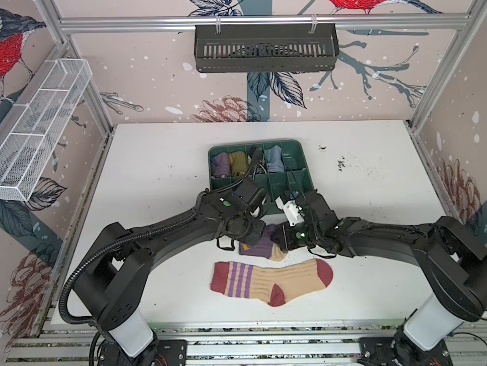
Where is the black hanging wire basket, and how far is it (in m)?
(254, 50), 1.074 m
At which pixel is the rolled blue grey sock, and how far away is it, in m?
(275, 164), 1.021 m
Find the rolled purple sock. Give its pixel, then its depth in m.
(223, 163), 1.023 m
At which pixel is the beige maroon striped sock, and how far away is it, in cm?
(275, 285), 84.1 cm
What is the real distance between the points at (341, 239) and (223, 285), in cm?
35.2
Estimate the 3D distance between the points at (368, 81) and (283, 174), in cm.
46.4
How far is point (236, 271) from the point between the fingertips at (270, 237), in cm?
13.0
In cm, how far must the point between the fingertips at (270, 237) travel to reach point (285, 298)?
15.7
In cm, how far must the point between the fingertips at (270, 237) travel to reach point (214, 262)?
16.8
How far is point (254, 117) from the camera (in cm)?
124.9
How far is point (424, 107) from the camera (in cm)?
118.9
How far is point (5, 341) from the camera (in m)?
0.751
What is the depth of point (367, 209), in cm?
100.4
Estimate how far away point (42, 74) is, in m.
0.866
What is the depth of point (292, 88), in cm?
115.9
